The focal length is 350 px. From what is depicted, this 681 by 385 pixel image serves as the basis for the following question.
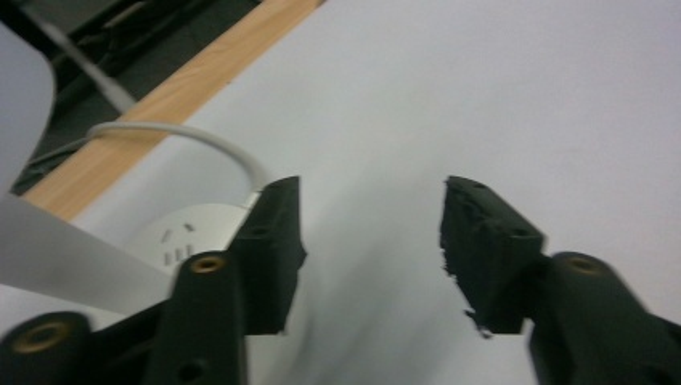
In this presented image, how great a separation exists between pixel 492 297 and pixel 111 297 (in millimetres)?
133

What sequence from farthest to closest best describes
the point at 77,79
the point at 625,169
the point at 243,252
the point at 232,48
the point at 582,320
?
1. the point at 77,79
2. the point at 232,48
3. the point at 625,169
4. the point at 243,252
5. the point at 582,320

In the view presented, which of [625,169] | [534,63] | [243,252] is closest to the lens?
[243,252]

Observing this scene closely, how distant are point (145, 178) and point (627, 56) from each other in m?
0.346

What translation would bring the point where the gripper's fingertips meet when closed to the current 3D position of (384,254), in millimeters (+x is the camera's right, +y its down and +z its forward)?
(15, 27, 80)

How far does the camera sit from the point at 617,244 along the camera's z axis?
0.563ft

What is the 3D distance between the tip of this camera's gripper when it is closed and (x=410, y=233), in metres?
0.090

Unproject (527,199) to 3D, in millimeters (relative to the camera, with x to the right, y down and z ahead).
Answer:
(104, 4, 193)

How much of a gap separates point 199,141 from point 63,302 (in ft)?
0.452

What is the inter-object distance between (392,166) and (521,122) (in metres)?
0.085

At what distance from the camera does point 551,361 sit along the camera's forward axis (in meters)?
0.063

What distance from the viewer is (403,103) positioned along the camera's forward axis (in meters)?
0.247

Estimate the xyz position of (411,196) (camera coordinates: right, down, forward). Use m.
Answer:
(0.042, 0.002, 0.208)

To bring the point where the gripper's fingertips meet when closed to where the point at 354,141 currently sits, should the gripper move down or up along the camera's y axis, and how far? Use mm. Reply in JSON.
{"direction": "up", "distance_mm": 42}

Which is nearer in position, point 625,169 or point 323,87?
point 625,169

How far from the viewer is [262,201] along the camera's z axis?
96mm

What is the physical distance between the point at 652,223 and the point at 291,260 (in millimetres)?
187

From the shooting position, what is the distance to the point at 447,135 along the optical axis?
0.225 meters

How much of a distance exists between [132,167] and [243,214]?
139 millimetres

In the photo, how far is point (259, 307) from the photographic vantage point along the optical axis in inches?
3.17

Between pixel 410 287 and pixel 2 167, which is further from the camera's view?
pixel 410 287

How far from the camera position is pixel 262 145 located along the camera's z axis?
0.255 m

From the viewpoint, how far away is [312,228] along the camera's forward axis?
0.211 m

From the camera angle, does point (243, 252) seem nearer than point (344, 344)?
Yes

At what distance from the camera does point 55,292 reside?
11.5 centimetres

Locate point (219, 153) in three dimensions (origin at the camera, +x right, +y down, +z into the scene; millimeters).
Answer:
(-90, -29, 259)

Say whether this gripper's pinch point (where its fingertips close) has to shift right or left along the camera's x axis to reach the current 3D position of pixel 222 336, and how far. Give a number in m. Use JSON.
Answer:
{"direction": "left", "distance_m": 0.028}
